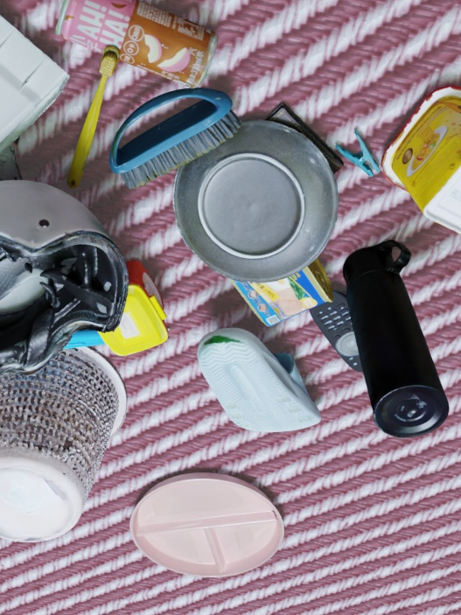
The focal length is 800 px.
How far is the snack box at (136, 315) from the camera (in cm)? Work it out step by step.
Edges: (133, 259), (133, 354)
Physical span across the line of sight ≈ 11.2 cm
Apparent span = 354 − 259 = 95 px
Distance from the camera = focal length × physical span ÷ apparent span = 800 × 11.2 ÷ 95 = 94.3 cm
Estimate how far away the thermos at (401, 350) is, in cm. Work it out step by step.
Edges: (369, 246), (418, 435)
Physical span across the line of sight ≈ 20.2 cm
Apparent span = √((418 − 369)² + (435 − 246)²) = 195 px
Distance from the camera = focal length × physical span ÷ apparent span = 800 × 20.2 ÷ 195 = 82.9 cm
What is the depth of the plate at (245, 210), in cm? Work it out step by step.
Edges: (173, 200), (338, 200)
Physical span across the line of sight ≈ 17.4 cm
Apparent span = 338 − 173 = 165 px
Distance from the camera = focal length × physical span ÷ apparent span = 800 × 17.4 ÷ 165 = 84.4 cm
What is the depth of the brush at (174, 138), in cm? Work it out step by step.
Edges: (109, 163), (232, 101)
Physical span across the line of sight ≈ 14.1 cm
Apparent span = √((232 − 109)² + (163 − 101)²) = 138 px
Distance from the camera = focal length × physical span ÷ apparent span = 800 × 14.1 ÷ 138 = 81.7 cm
